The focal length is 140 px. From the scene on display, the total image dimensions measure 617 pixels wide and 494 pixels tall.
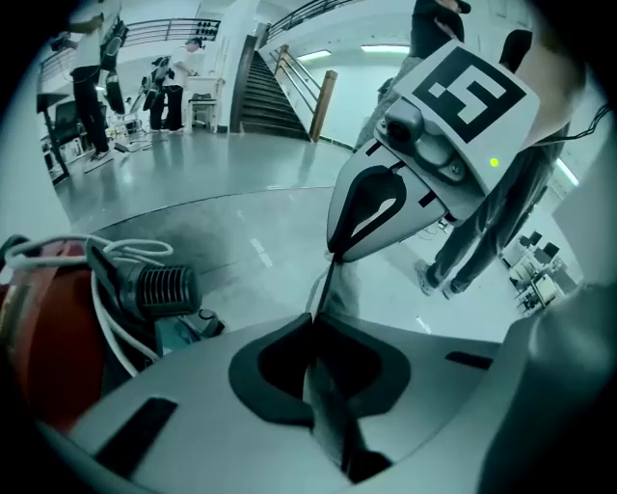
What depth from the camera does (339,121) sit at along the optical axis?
115.21 inches

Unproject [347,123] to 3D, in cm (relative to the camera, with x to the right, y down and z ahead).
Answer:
(88.4, -289.2, 281.8)

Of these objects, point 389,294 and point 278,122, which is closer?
point 389,294

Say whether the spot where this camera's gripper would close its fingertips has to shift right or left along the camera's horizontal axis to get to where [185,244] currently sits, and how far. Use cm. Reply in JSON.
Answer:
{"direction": "left", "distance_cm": 40.3}

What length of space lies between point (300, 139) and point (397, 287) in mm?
2521

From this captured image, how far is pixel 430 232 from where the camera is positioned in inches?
57.77

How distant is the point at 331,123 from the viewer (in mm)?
3108

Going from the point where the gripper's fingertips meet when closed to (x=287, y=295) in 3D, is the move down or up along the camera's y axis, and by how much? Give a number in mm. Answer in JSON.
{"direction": "down", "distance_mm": 142}

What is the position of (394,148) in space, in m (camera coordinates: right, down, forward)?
(0.071, -0.082, 0.100)

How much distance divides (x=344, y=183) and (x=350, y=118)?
397.8 cm

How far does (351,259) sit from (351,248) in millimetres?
10

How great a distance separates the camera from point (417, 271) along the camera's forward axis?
2.739 ft

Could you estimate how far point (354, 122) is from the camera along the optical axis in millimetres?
2696

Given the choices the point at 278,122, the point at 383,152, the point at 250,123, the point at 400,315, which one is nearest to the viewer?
the point at 383,152

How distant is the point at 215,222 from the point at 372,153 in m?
0.459

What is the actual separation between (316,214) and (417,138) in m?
0.439

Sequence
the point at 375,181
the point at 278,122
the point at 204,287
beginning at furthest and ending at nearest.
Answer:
the point at 278,122, the point at 204,287, the point at 375,181

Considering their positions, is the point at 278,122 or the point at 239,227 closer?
the point at 239,227

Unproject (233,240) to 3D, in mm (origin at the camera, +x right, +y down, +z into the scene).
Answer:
(-283, -15, 503)

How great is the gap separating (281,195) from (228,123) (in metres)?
1.827

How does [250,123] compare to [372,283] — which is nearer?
[372,283]

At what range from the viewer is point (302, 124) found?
7.426 ft

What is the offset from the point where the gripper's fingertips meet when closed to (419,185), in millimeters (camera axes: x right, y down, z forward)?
(78, -100, -16)

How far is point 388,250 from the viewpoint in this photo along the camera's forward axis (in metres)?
0.911

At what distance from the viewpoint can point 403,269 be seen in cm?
81.5

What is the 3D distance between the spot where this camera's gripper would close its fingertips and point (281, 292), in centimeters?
46.2

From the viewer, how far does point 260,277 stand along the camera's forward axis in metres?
0.553
